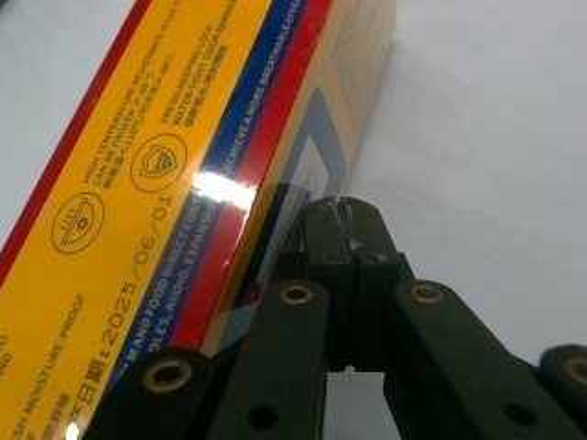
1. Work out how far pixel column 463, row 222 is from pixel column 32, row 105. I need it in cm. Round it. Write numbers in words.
Eighteen centimetres.
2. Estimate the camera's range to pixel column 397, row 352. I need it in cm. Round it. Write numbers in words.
Seven centimetres.
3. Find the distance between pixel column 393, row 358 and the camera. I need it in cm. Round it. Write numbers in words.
Seven centimetres.
